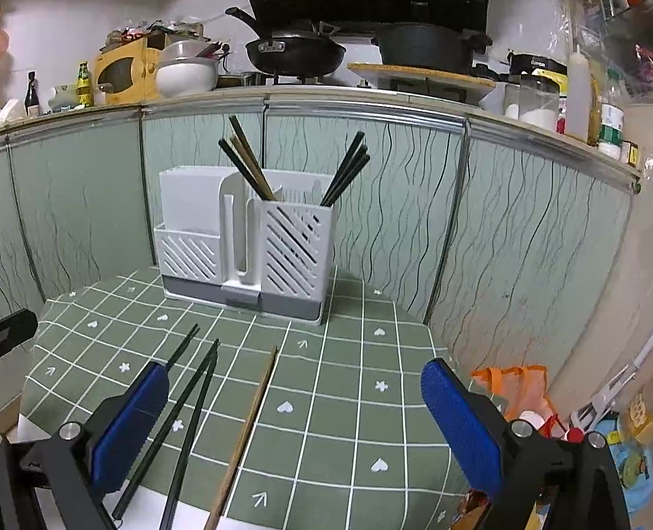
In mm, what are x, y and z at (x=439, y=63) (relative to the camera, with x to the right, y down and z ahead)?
(316, -539, 680)

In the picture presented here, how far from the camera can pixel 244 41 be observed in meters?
1.13

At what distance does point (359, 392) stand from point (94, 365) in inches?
12.38

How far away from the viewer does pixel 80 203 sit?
66.6 centimetres

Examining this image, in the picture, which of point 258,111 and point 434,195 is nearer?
point 434,195

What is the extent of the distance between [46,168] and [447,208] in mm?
963

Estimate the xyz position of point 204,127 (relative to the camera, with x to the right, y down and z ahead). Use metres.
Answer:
(-0.314, -0.369, 0.735)

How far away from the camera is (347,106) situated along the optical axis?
609mm

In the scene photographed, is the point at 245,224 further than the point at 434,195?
No

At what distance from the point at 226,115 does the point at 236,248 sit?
1.642 ft

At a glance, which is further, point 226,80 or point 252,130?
point 226,80

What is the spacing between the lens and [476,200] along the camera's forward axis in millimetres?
583

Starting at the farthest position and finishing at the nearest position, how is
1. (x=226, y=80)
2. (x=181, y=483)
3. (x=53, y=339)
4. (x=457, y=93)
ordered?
(x=226, y=80), (x=457, y=93), (x=53, y=339), (x=181, y=483)

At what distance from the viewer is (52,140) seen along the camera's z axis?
0.52 meters

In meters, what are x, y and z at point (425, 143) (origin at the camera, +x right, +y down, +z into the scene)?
(0.205, -0.247, 0.588)

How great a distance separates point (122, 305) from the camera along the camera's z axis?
0.40 meters

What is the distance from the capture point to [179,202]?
0.38 meters

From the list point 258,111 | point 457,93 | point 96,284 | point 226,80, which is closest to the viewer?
point 96,284

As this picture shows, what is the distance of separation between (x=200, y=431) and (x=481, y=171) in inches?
24.75

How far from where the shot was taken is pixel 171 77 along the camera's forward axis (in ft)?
2.26

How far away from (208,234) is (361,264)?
0.43 metres

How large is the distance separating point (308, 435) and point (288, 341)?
13.4 cm

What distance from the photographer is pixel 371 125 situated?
2.003 feet
